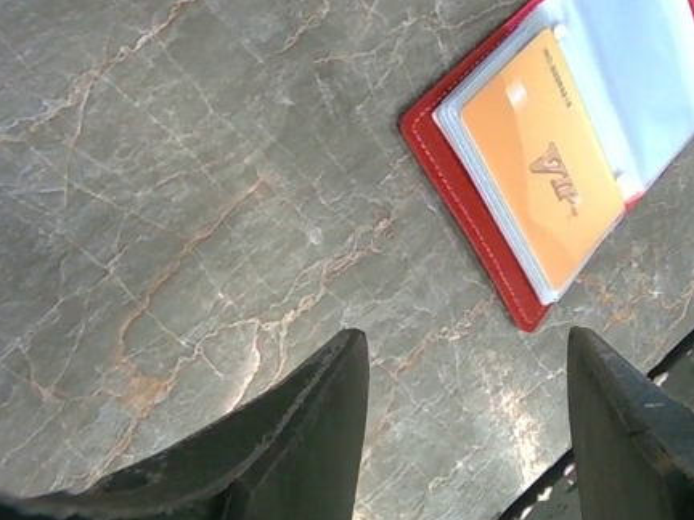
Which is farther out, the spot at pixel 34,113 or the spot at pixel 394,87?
The spot at pixel 394,87

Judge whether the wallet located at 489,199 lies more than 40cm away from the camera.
No

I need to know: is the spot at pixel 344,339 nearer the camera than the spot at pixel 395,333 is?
Yes

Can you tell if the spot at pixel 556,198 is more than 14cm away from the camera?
Yes

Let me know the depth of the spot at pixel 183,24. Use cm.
Around 19.2cm

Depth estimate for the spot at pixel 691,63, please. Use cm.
Around 29.0cm

